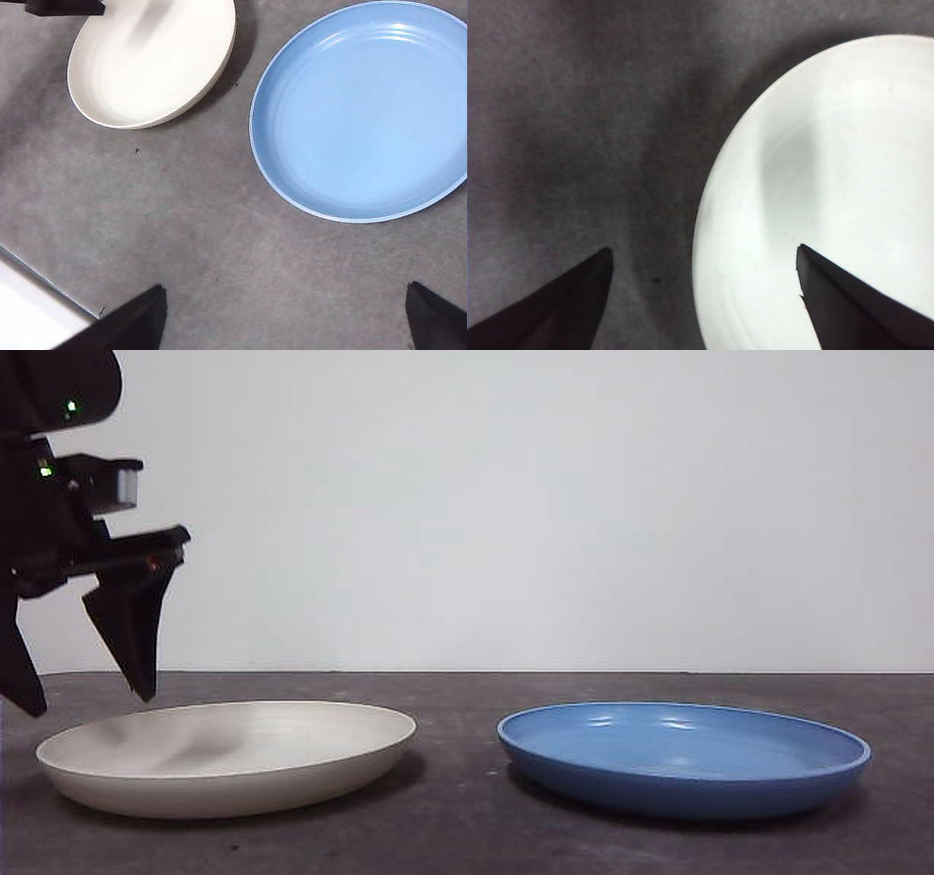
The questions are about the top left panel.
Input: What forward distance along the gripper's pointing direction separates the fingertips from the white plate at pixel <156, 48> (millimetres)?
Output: Approx. 387mm
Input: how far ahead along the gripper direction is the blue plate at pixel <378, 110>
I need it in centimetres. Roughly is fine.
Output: Approx. 26cm
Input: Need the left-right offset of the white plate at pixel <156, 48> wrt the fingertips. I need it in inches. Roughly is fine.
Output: 6in to the left
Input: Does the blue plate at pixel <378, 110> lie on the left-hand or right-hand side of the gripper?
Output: Right
